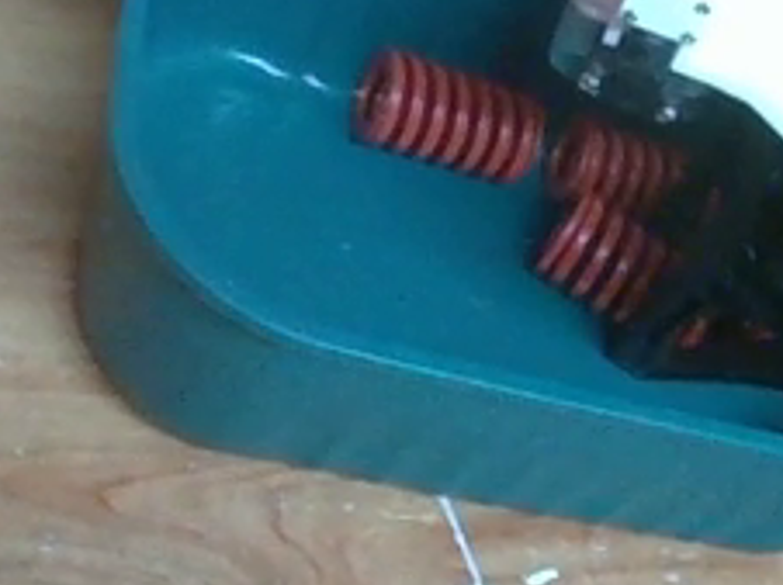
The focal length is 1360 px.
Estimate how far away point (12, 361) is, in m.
0.304
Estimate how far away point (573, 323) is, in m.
0.401
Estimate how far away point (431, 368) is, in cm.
27.8
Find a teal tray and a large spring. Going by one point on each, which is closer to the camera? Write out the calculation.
Teal tray: at (448, 365), depth: about 28.0 cm
Large spring: at (424, 112), depth: about 39.7 cm
Comparison: 28.0 < 39.7
Answer: teal tray
